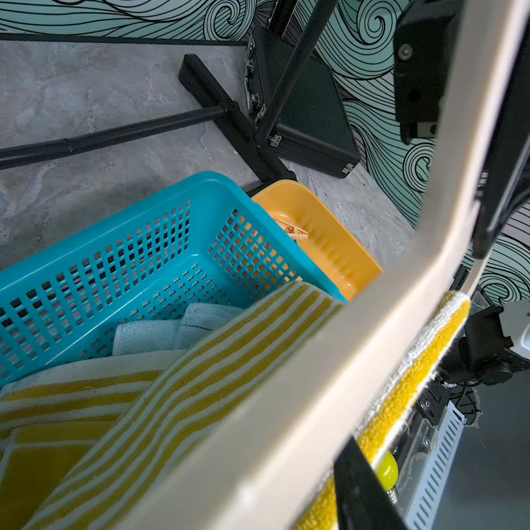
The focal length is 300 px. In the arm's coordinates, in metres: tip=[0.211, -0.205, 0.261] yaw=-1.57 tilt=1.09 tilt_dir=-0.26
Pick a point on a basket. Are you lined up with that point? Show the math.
Basket: at (193, 245)
Spot straight below the gripper: (170, 460)
Gap right in the picture ≈ -0.019 m (measured parallel to the ground, though from here the point appears right of the landing spot)
Gap up in the picture ≈ 0.223 m
Picture right, in the arm's axes = (cos(yaw), sin(yaw)) = (cos(-1.57), sin(-1.57)) = (0.001, -1.000)
Picture up, in the arm's axes = (-sin(yaw), cos(yaw)) = (1.000, 0.001)
Move = gap right × picture right + gap up × picture up = -0.019 × (0.001, -1.000) + 0.223 × (1.000, 0.001) = (0.223, 0.019) m
Goal = tip + move = (0.211, -0.205) + (0.223, 0.019) = (0.434, -0.186) m
Distance to move = √(0.223² + 0.019²) = 0.224 m
Lined up (within 0.02 m)? 0.224 ≥ 0.02, so no
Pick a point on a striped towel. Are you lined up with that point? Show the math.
Striped towel: at (87, 391)
Spot straight below the gripper: (170, 460)
Gap right in the picture ≈ -0.084 m
Gap up in the picture ≈ 0.049 m
Picture right, in the arm's axes = (cos(yaw), sin(yaw)) = (cos(-1.57), sin(-1.57)) = (0.001, -1.000)
Picture up, in the arm's axes = (-sin(yaw), cos(yaw)) = (1.000, 0.001)
Move = gap right × picture right + gap up × picture up = -0.084 × (0.001, -1.000) + 0.049 × (1.000, 0.001) = (0.049, 0.084) m
Goal = tip + move = (0.211, -0.205) + (0.049, 0.084) = (0.260, -0.121) m
Distance to move = √(0.049² + 0.084²) = 0.097 m
Lined up (within 0.02 m)? 0.097 ≥ 0.02, so no
